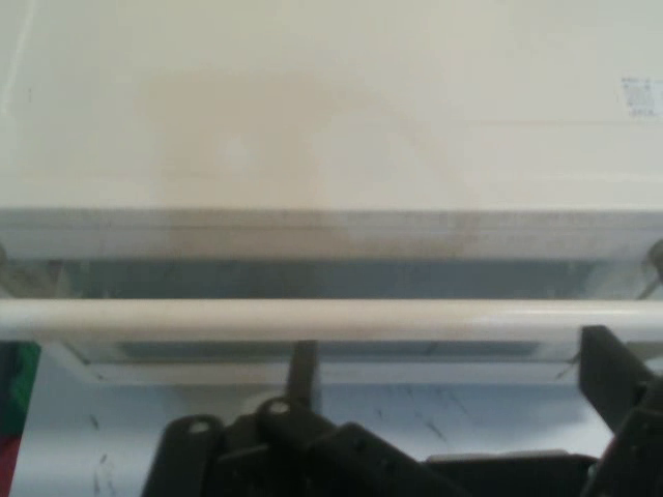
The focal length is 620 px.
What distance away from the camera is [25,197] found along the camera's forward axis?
0.318 meters

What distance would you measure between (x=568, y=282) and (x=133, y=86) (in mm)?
291

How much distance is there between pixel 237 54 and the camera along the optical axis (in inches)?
14.04

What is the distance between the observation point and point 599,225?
33.0 cm

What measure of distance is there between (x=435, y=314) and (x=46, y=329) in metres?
0.193

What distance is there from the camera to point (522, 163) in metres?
0.328

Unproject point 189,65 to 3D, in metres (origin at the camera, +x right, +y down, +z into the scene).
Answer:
(-0.080, -0.102, 0.352)

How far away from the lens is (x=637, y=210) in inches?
12.61

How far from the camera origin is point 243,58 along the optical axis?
0.356 m

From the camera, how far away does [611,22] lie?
1.219 ft

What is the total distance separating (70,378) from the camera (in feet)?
1.882

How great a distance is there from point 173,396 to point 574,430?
362 millimetres

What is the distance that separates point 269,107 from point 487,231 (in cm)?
13.5

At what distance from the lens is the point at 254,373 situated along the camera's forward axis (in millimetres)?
527

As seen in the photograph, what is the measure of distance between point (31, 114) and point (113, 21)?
0.075 metres

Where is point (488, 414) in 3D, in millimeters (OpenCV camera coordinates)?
(141, 152, 571)

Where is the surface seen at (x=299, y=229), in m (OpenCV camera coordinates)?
(-0.017, -0.010, 0.334)

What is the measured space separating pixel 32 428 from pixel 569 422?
1.562 feet
